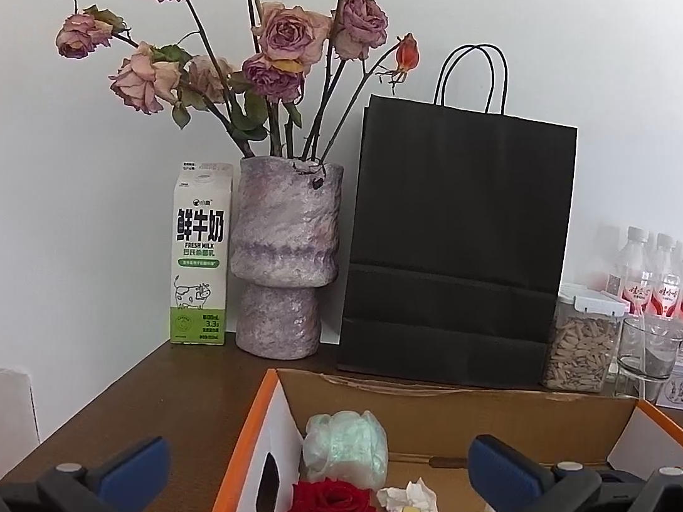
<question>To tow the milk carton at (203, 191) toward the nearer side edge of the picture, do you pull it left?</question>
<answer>yes</answer>
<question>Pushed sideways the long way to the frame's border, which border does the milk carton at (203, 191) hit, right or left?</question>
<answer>right</answer>
